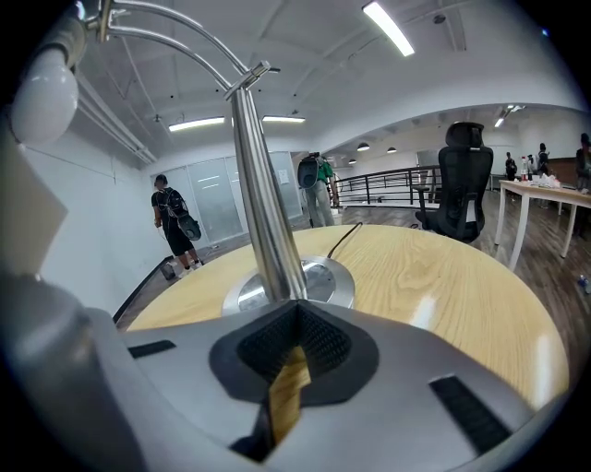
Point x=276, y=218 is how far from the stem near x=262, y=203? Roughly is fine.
The distance is about 2 cm.
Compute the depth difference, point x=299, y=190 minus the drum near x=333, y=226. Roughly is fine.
I don't see any drum in this image.
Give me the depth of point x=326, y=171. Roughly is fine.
Approximately 209 cm.
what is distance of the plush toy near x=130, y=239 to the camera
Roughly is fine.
I can't find the plush toy in this picture.
